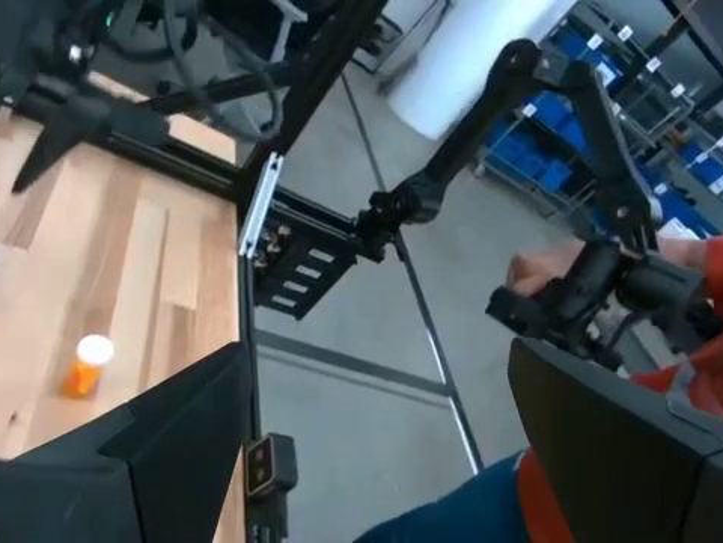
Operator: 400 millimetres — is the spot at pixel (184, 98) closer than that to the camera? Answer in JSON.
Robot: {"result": false}
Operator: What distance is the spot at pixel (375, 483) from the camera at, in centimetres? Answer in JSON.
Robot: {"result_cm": 170.6}
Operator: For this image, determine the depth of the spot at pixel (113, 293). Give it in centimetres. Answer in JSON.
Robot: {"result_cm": 49.7}
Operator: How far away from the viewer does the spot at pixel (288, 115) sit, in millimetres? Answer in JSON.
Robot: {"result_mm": 662}
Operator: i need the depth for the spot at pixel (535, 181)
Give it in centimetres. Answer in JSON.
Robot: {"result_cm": 497.3}
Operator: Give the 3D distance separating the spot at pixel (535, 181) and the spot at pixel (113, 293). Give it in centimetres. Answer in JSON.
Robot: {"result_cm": 498.2}
